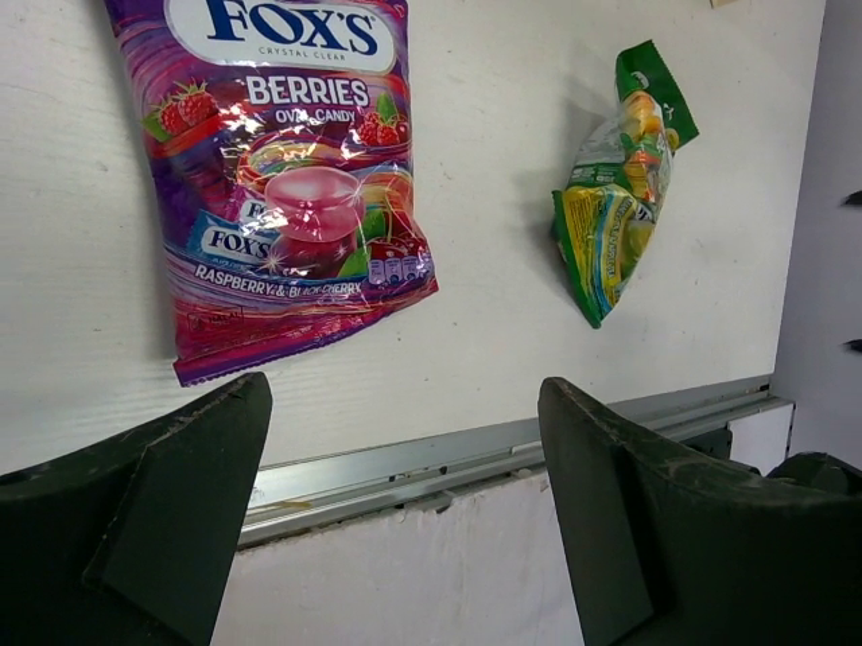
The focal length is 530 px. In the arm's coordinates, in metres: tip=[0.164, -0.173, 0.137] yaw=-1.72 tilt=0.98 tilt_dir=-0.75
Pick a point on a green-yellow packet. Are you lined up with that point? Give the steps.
Green-yellow packet: pixel (609, 207)
Going straight down, the gripper lands at: (258, 344)
Error right in the picture ≈ 0.209 m
Error up in the picture ≈ 0.068 m
Picture right, in the arm's axes = (cos(yaw), sin(yaw)) = (cos(-1.72), sin(-1.72)) = (-0.149, -0.989)
Picture up, in the arm's axes = (-sin(yaw), cos(yaw)) = (0.989, -0.149)
Move = error right · picture right + error up · picture up = 0.209 · (-0.149, -0.989) + 0.068 · (0.989, -0.149) = (0.036, -0.217) m
Goal = tip + move = (0.164, -0.173) + (0.036, -0.217) = (0.200, -0.390) m
Distance to move = √(0.036² + (-0.217)²) = 0.220 m
Lined up (within 0.02 m)? 0.220 ≥ 0.02, so no
